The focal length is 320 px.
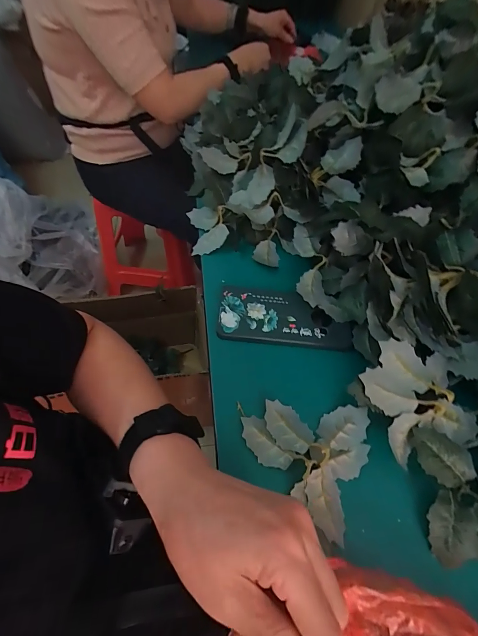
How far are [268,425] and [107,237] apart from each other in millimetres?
1047

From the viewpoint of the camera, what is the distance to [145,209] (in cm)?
93.1

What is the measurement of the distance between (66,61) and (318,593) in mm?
961

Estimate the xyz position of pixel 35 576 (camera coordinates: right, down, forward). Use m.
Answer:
(-0.113, 0.144, 0.176)

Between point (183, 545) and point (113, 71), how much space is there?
0.796 meters

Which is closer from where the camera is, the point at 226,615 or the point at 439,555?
the point at 226,615

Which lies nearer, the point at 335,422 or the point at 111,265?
the point at 335,422

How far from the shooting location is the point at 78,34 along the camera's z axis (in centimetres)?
57.7

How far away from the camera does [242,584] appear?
0.158 metres

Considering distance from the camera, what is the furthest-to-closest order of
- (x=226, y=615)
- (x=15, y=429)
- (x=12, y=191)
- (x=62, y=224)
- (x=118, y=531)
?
1. (x=62, y=224)
2. (x=12, y=191)
3. (x=118, y=531)
4. (x=15, y=429)
5. (x=226, y=615)

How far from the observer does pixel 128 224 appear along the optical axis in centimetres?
150.4

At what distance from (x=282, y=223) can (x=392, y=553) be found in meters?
0.412

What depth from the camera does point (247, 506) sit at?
17.6 centimetres

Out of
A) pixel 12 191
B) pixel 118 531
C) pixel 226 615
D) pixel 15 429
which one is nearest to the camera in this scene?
pixel 226 615

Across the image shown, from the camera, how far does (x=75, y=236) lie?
3.964 ft

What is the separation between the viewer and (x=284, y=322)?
0.388m

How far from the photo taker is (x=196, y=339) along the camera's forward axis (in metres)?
1.168

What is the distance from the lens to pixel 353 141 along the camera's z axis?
0.415 m

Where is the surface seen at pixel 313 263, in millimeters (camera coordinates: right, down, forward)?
(98, -72, 418)

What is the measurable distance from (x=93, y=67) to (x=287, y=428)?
2.615ft

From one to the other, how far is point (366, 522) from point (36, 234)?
1276mm

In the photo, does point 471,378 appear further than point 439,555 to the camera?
Yes

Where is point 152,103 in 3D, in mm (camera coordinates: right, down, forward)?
(-188, -467, 688)
